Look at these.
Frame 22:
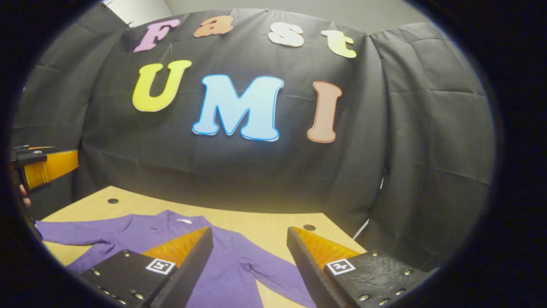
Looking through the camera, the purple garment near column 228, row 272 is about 26.1 cm away.
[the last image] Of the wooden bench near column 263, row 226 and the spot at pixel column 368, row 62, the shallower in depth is the wooden bench near column 263, row 226.
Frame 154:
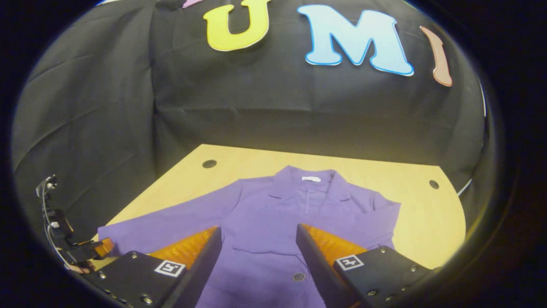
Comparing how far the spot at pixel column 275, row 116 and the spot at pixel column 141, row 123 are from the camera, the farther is the spot at pixel column 141, row 123.
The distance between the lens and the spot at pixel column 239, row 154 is 59.8 cm.
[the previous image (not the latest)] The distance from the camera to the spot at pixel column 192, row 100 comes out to 59.2 cm.
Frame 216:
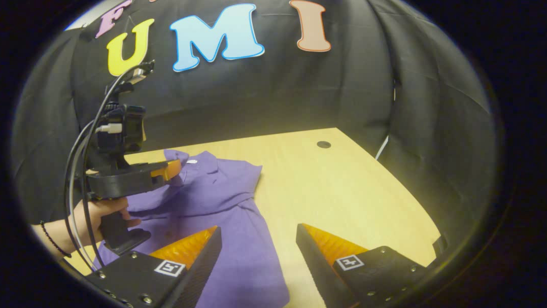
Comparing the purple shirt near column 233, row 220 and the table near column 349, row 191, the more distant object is the table.
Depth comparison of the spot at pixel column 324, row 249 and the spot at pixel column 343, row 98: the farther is the spot at pixel column 343, row 98.
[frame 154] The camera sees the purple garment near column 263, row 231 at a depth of 29.4 cm.
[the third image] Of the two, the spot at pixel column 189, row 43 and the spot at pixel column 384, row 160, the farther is the spot at pixel column 384, row 160.
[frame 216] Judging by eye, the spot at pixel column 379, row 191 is 34.5 cm from the camera.
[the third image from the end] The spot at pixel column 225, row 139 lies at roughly 61.4 cm from the camera.
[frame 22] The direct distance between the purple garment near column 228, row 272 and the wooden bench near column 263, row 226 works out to 27.3 cm.
